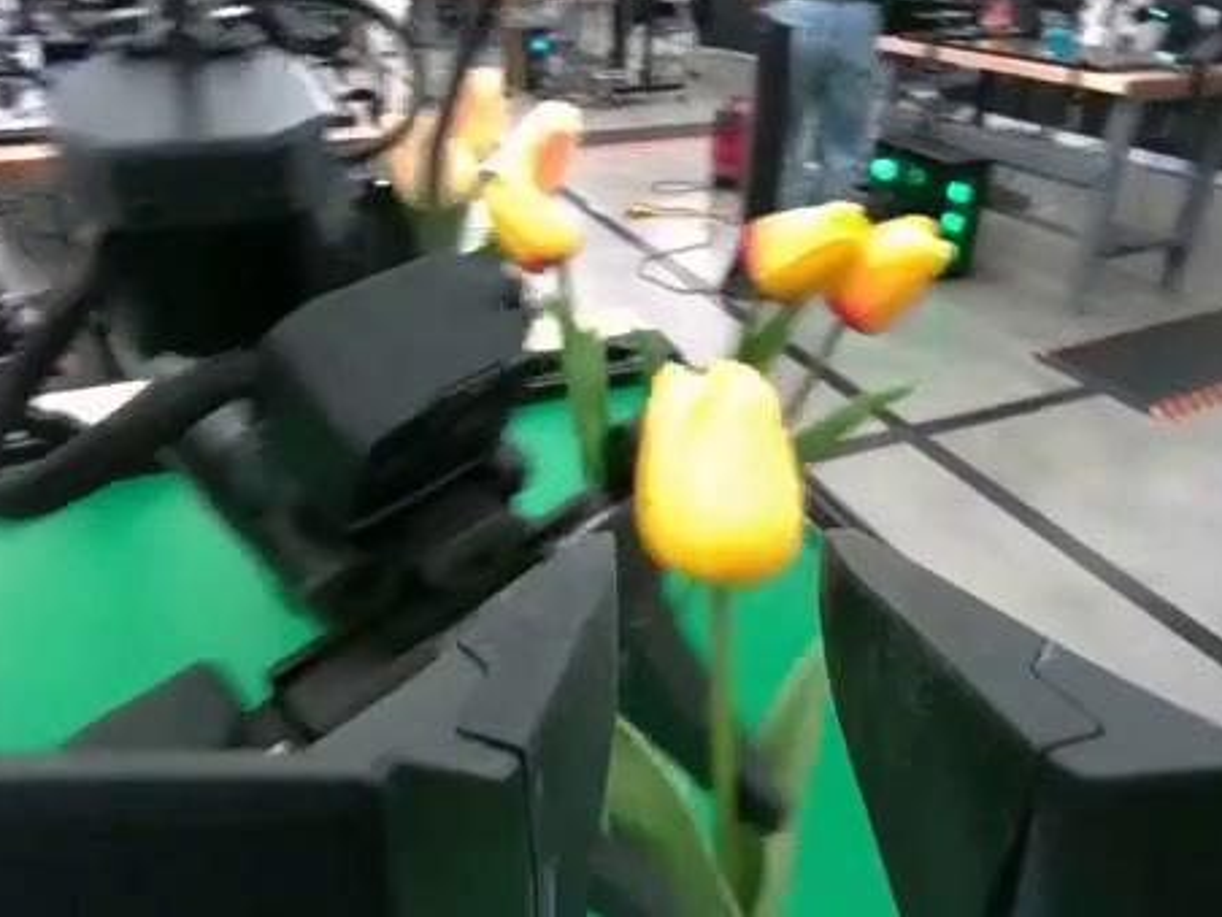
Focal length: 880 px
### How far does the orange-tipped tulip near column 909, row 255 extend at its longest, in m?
Around 0.046 metres long.

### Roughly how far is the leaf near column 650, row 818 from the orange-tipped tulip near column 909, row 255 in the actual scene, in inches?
8.4 inches

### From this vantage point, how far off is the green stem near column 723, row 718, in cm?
20.1 centimetres or so.

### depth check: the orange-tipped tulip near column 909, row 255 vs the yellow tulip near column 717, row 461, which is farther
the orange-tipped tulip

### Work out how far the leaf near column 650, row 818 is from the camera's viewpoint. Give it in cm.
17.8 centimetres.

